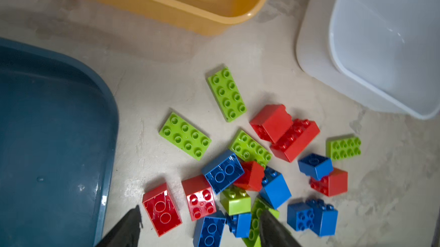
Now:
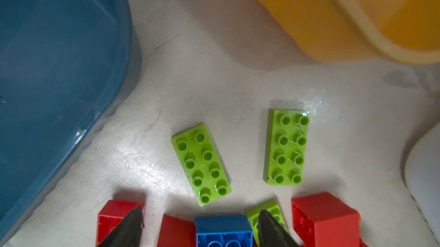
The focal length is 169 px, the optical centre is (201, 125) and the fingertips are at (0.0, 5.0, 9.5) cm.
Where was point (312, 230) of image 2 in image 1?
[264, 130]
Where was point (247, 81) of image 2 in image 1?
[183, 70]
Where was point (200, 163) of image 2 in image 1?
[184, 135]
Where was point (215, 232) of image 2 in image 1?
[214, 167]
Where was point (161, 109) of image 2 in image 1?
[142, 120]
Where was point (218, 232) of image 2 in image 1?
[216, 166]
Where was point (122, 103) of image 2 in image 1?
[118, 132]
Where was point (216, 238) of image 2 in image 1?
[217, 170]
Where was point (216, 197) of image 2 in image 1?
[204, 149]
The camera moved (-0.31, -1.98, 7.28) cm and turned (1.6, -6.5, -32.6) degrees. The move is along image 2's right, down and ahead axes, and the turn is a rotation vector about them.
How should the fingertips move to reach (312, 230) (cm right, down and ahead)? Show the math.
In image 1: (264, 130)
Lens distortion: small, but non-square pixels can throw off triangulation
Depth ≈ 14.1 cm
Right of the camera ≈ 9.3 cm
Down from the camera ≈ 8.3 cm
Offset = (right, down, depth) - fingertips = (9.3, 8.3, 14.1) - (0.0, 5.0, 9.5) = (9.3, 3.3, 4.6) cm
If I closed now, would that point be between the fingertips? no
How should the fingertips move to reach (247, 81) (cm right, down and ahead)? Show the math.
In image 1: (183, 70)
Lens distortion: small, but non-square pixels can throw off triangulation
Depth ≈ 14.9 cm
Right of the camera ≈ 4.0 cm
Down from the camera ≈ -3.6 cm
Offset = (right, down, depth) - fingertips = (4.0, -3.6, 14.9) - (0.0, 5.0, 9.5) = (4.0, -8.6, 5.4) cm
If I closed now, would that point be between the fingertips? no
